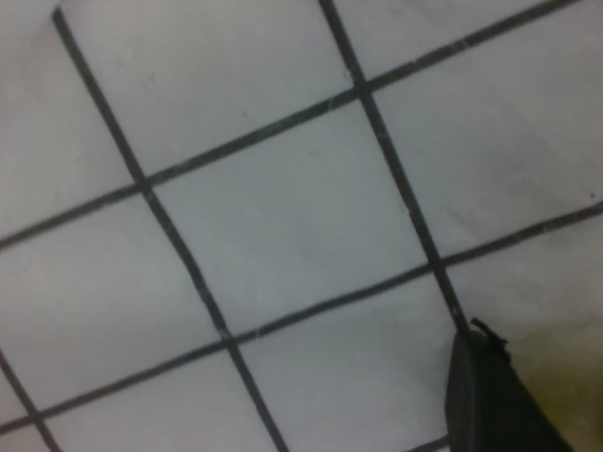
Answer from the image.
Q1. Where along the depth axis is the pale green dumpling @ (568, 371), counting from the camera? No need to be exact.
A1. 11 cm from the camera.

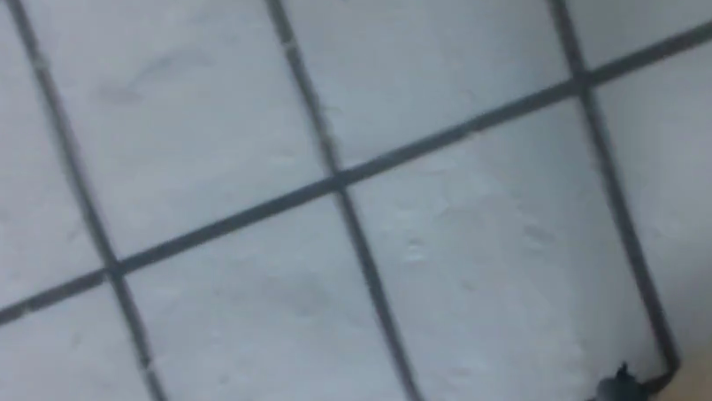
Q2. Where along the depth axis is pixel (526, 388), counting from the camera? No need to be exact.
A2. 14 cm from the camera.

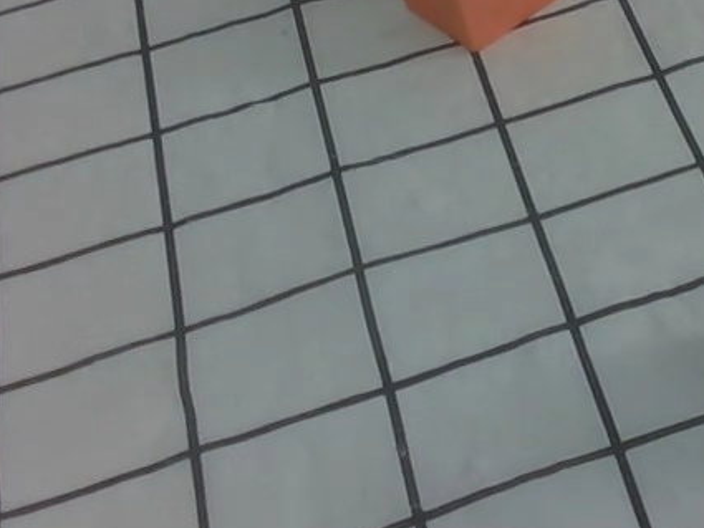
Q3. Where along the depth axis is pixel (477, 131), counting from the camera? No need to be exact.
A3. 43 cm from the camera.

